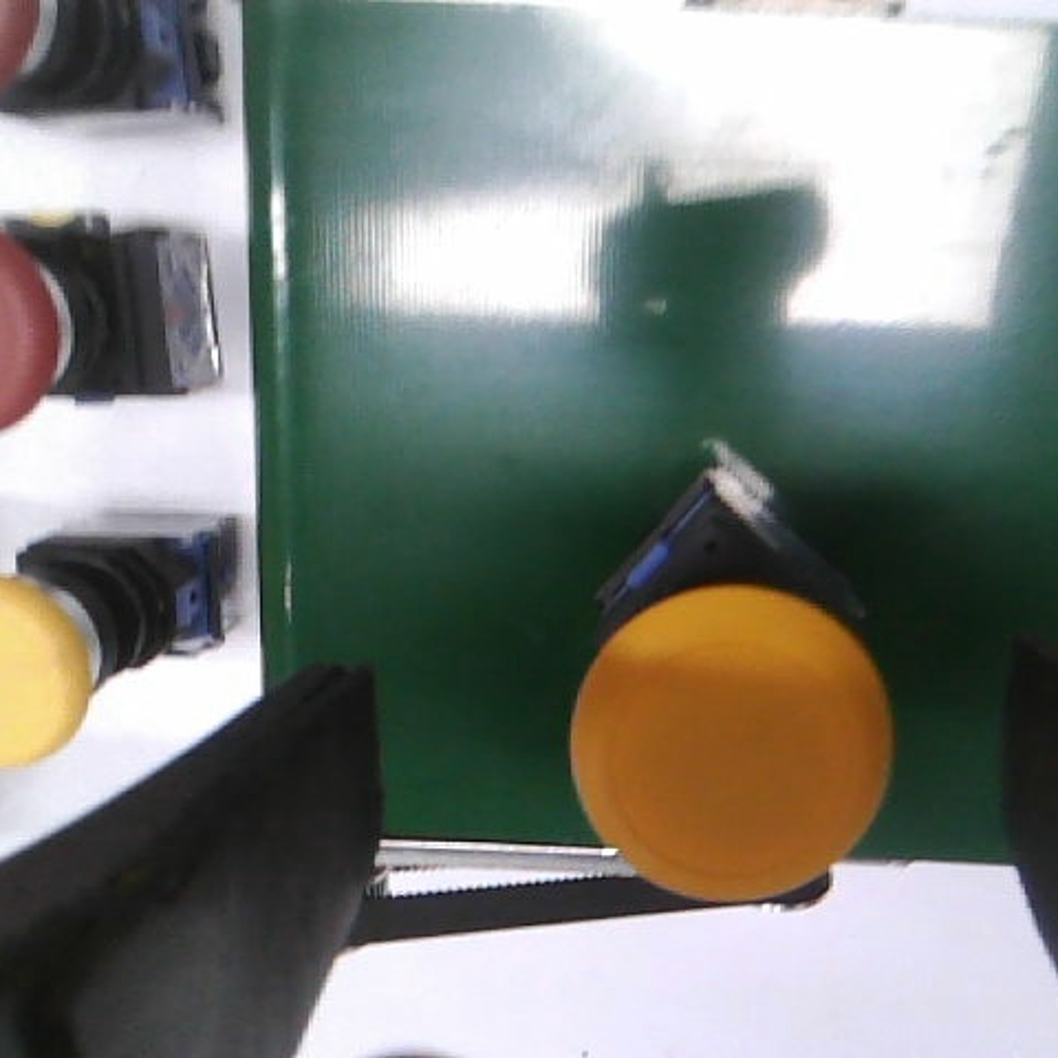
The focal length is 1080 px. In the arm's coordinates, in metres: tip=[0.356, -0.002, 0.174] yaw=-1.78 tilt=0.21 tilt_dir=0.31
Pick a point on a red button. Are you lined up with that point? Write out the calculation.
Red button: pixel (20, 336)
Going straight down, the gripper lands at: (691, 755)
Gap right in the picture ≈ -0.124 m
Gap up in the picture ≈ 0.040 m
Picture right, in the arm's axes = (cos(yaw), sin(yaw)) = (cos(-1.78), sin(-1.78)) = (-0.208, -0.978)
Picture up, in the arm's axes = (-sin(yaw), cos(yaw)) = (0.978, -0.208)
Move = gap right * picture right + gap up * picture up = -0.124 * (-0.208, -0.978) + 0.040 * (0.978, -0.208) = (0.065, 0.113) m
Goal = tip + move = (0.356, -0.002) + (0.065, 0.113) = (0.421, 0.111) m
Length of the move = sqrt(0.065^2 + 0.113^2) = 0.130 m
Lined up (within 0.02 m)? 0.130 >= 0.02, so no
